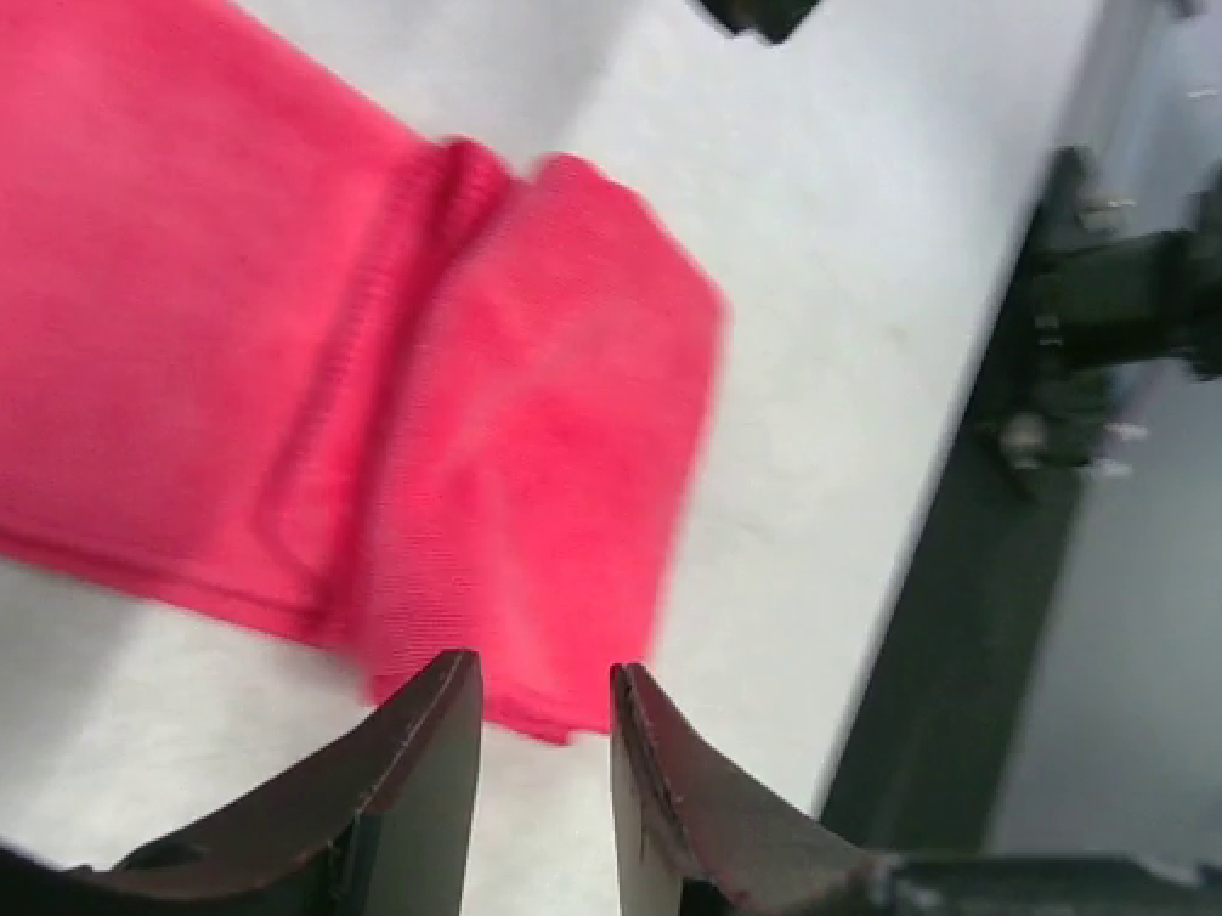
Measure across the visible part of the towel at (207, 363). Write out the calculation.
Real size ≈ 14.6 cm
Edges: (130, 595), (310, 60)
Size in pixels = √((310 - 130)² + (595 - 60)²) = 564 px
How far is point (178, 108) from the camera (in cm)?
22.8
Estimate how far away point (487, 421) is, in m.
0.246
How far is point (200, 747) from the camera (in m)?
0.235
